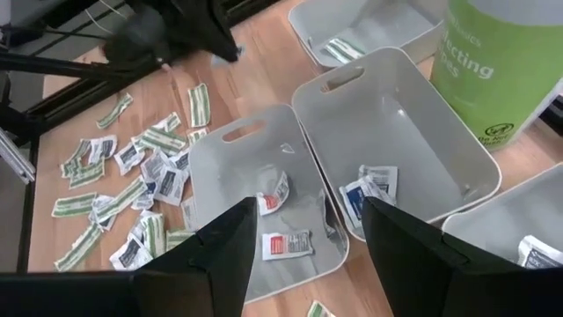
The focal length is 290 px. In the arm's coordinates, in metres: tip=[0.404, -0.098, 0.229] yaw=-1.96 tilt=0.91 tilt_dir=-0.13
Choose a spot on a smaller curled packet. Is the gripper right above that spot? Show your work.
Smaller curled packet: pixel (270, 202)
Spot straight below the gripper: (366, 278)
Error right in the image ≈ -0.107 m
Error up in the image ≈ 0.093 m
Image right, in the arm's axes = (cos(yaw), sin(yaw)) = (cos(-1.96), sin(-1.96)) = (-0.379, -0.925)
Image up, in the arm's axes = (-sin(yaw), cos(yaw)) = (0.925, -0.379)
Move = error right * image right + error up * image up = -0.107 * (-0.379, -0.925) + 0.093 * (0.925, -0.379) = (0.127, 0.064) m
New position = tip + move = (0.404, -0.098) + (0.127, 0.064) = (0.531, -0.034) m
Length of the move = sqrt(0.127^2 + 0.064^2) = 0.142 m
Lined up (within 0.02 m)? 0.142 >= 0.02, so no
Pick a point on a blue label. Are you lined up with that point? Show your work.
Blue label: pixel (354, 194)
Spot straight below the gripper: (366, 278)
Error right in the image ≈ 0.000 m
Error up in the image ≈ 0.087 m
Image right, in the arm's axes = (cos(yaw), sin(yaw)) = (cos(-1.96), sin(-1.96)) = (-0.379, -0.925)
Image up, in the arm's axes = (-sin(yaw), cos(yaw)) = (0.925, -0.379)
Move = error right * image right + error up * image up = 0.000 * (-0.379, -0.925) + 0.087 * (0.925, -0.379) = (0.080, -0.033) m
New position = tip + move = (0.404, -0.098) + (0.080, -0.033) = (0.484, -0.131) m
Length of the move = sqrt(0.080^2 + (-0.033)^2) = 0.087 m
Lined up (within 0.02 m)? 0.087 >= 0.02, so no
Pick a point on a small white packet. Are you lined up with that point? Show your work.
Small white packet: pixel (290, 246)
Spot straight below the gripper: (366, 278)
Error right in the image ≈ -0.082 m
Error up in the image ≈ 0.037 m
Image right, in the arm's axes = (cos(yaw), sin(yaw)) = (cos(-1.96), sin(-1.96)) = (-0.379, -0.925)
Image up, in the arm's axes = (-sin(yaw), cos(yaw)) = (0.925, -0.379)
Move = error right * image right + error up * image up = -0.082 * (-0.379, -0.925) + 0.037 * (0.925, -0.379) = (0.065, 0.062) m
New position = tip + move = (0.404, -0.098) + (0.065, 0.062) = (0.469, -0.036) m
Length of the move = sqrt(0.065^2 + 0.062^2) = 0.090 m
Lined up (within 0.02 m)? 0.090 >= 0.02, so no
